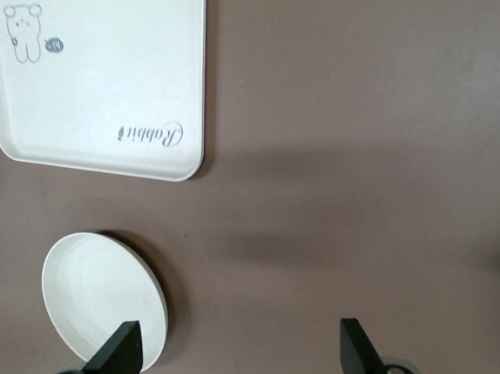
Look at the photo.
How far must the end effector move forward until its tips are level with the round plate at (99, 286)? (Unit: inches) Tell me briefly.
11.0 inches more.

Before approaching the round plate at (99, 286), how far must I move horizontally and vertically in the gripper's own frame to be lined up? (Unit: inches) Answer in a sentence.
Go 8.1 inches to the left and 3.4 inches down.

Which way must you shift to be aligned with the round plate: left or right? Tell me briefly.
left

